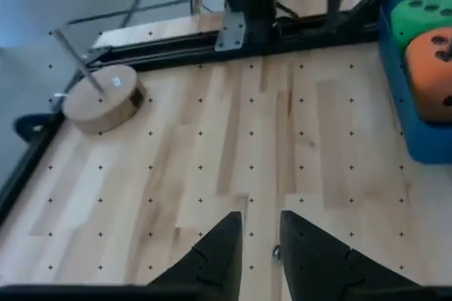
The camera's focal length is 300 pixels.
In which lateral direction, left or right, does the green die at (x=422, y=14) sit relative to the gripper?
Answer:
right
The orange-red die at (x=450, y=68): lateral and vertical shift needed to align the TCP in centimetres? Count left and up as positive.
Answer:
(-21.3, 4.8)
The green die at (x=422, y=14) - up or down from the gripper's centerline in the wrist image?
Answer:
up
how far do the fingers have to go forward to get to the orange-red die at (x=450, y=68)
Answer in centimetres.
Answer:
23.0
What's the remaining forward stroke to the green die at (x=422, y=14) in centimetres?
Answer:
31.2
